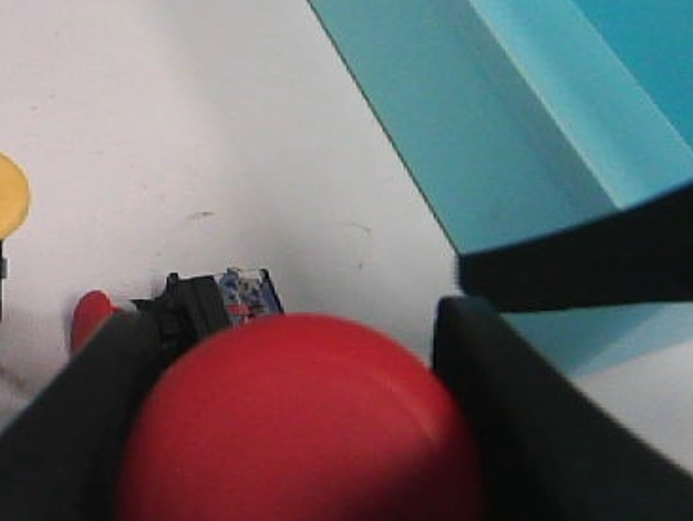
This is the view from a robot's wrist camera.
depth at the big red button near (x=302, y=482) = 3.7 inches
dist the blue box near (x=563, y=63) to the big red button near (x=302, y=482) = 20.4 inches
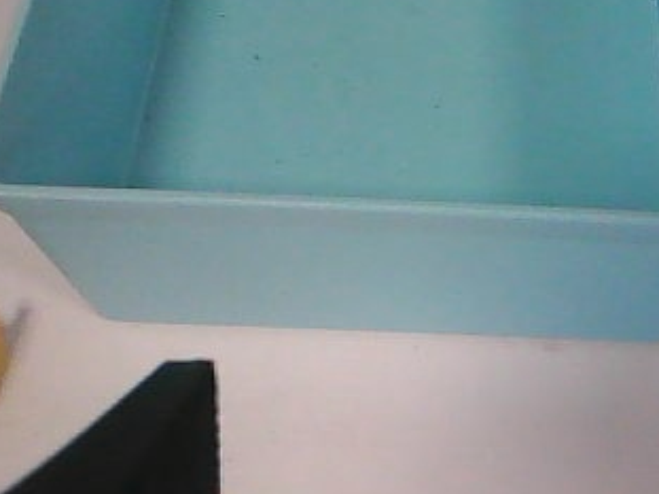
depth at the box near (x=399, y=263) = 12.8 inches
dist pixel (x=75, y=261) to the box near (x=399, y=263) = 4.1 inches
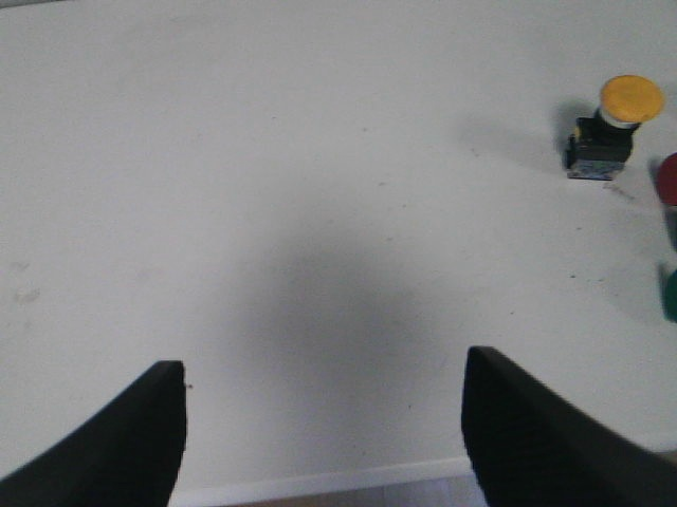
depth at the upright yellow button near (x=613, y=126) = 13.3 inches
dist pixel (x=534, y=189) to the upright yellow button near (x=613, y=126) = 2.7 inches
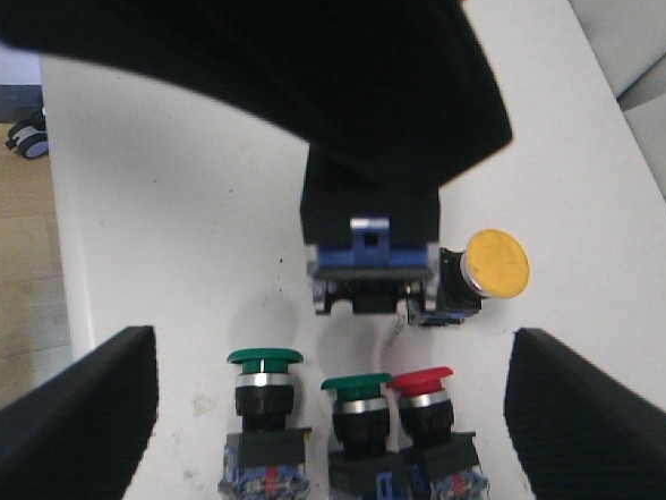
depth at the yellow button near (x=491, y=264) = 12.1 inches
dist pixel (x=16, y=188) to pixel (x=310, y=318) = 37.3 inches
